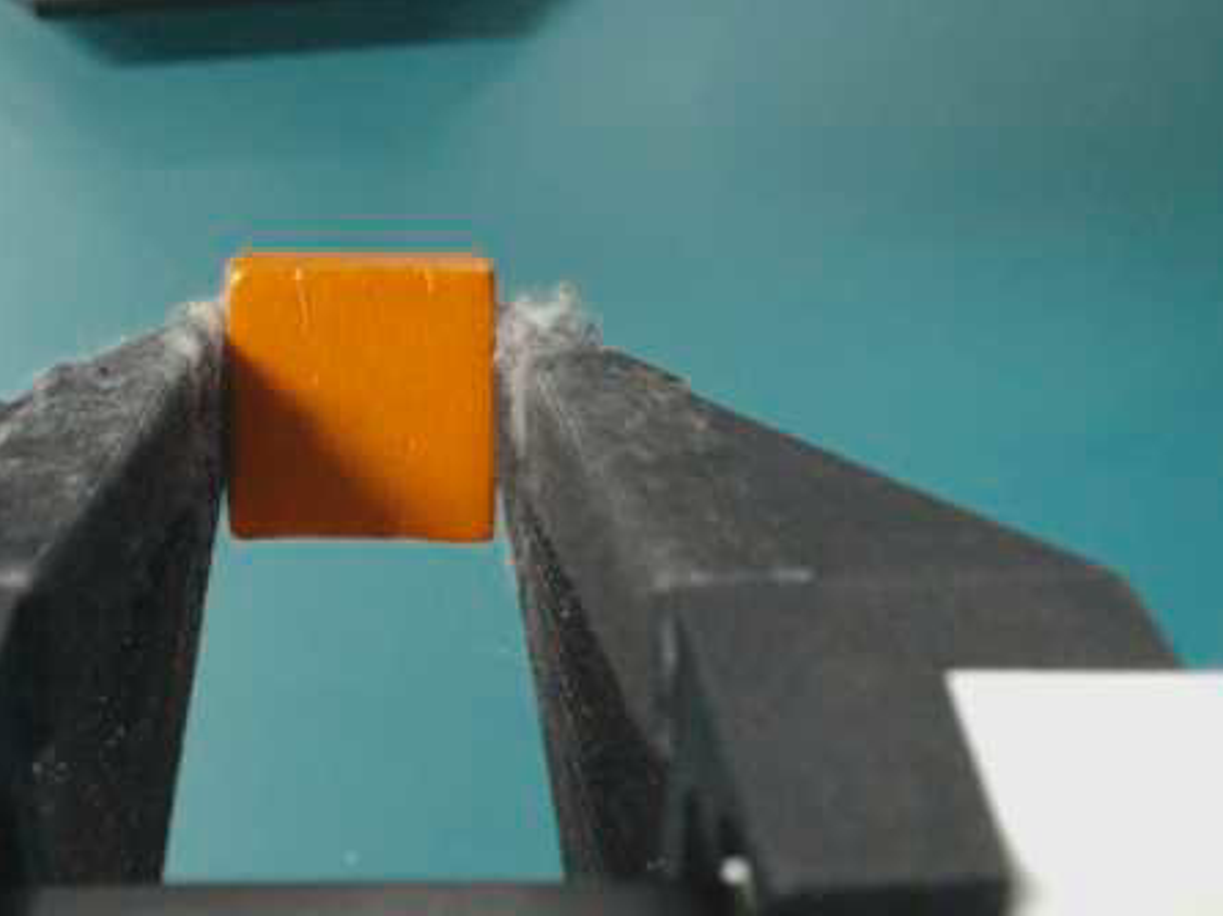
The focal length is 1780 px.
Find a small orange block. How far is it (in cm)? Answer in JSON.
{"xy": [360, 393], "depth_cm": 15.8}
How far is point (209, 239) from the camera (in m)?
0.366
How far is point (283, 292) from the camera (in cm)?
15.8
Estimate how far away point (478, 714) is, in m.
0.324
